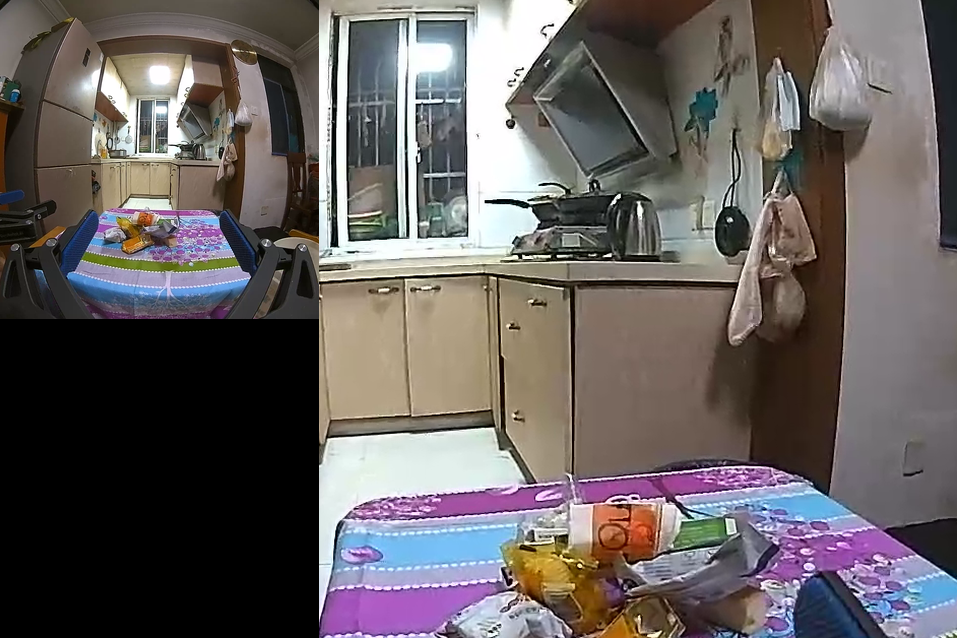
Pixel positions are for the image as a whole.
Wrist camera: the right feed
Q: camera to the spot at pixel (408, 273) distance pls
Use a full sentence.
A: Looking through the camera, the spot at pixel (408, 273) is about 9.1 feet away.
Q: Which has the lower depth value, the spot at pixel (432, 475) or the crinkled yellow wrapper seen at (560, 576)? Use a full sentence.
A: Of the spot at pixel (432, 475) and the crinkled yellow wrapper seen at (560, 576), the one in front from the camera's view is the crinkled yellow wrapper seen at (560, 576).
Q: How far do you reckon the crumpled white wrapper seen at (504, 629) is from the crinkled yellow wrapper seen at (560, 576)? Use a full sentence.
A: Between the crumpled white wrapper seen at (504, 629) and the crinkled yellow wrapper seen at (560, 576), the distance is 0.2 feet.
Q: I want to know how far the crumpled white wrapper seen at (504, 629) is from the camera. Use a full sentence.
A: From the viewpoint of this photo, the crumpled white wrapper seen at (504, 629) is 1.2 feet away.
